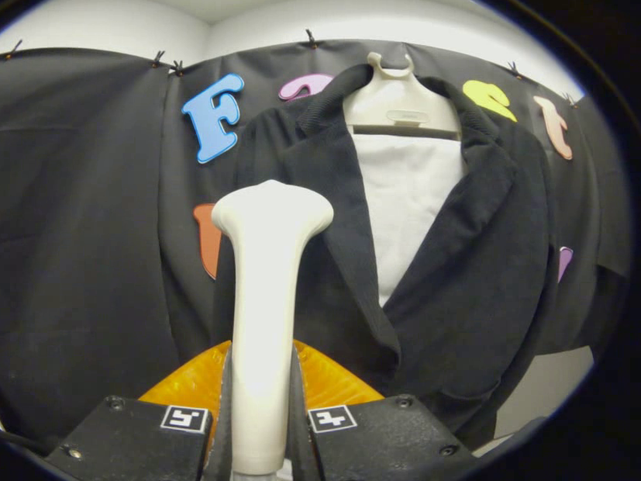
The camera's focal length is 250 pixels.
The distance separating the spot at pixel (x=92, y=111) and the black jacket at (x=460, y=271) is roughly 95 cm.
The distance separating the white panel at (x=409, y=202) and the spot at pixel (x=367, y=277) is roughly 9 cm.
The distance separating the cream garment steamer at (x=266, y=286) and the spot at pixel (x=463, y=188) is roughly 19 cm.
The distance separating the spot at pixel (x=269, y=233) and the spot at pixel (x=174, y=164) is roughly 80 cm.
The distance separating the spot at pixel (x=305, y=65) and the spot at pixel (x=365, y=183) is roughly 75 cm.
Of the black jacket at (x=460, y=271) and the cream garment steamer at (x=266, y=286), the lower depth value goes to the cream garment steamer.
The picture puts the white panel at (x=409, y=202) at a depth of 23 cm.
